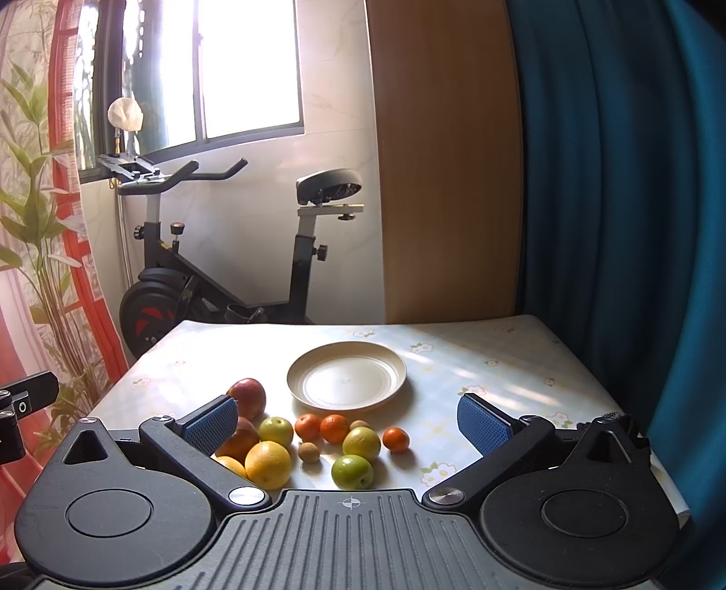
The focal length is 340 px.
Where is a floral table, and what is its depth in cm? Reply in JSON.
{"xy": [499, 363], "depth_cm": 56.4}
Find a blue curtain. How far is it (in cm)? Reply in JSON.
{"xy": [613, 181], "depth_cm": 43.1}
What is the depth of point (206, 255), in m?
1.394
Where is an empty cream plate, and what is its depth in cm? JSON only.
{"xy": [347, 381], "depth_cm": 55.9}
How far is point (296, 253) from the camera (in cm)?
105.9
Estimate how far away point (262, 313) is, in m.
0.961
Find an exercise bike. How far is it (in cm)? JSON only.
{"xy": [204, 279], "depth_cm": 112.5}
